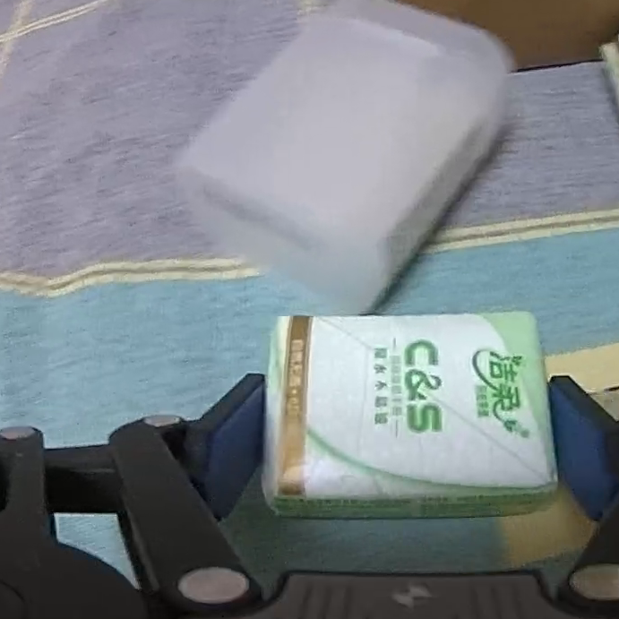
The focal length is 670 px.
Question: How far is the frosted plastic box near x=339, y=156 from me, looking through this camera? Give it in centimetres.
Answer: 16.1

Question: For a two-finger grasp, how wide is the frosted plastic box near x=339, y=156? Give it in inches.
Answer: 3.5

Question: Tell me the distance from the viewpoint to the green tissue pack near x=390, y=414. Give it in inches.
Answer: 5.3

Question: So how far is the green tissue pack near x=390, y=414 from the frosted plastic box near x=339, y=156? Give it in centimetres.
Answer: 6.3

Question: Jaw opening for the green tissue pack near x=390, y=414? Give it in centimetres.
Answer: 5.9

